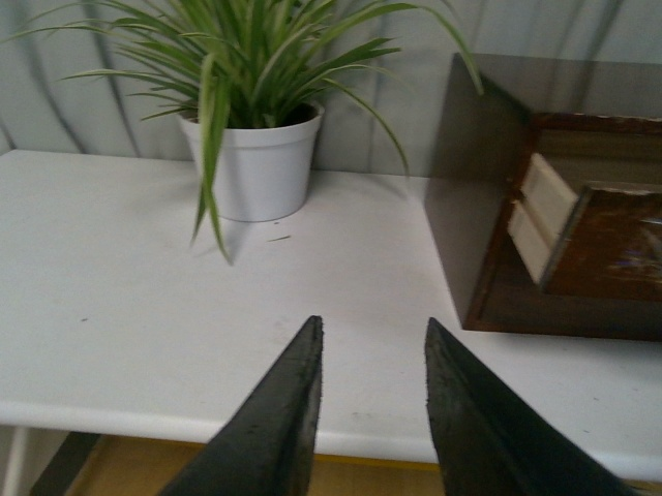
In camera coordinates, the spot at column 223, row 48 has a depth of 43.7 cm.
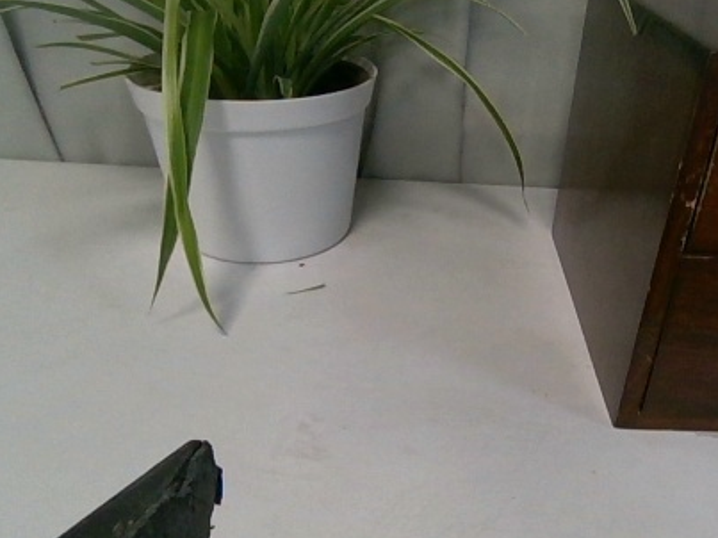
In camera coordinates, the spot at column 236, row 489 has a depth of 35.6 cm.
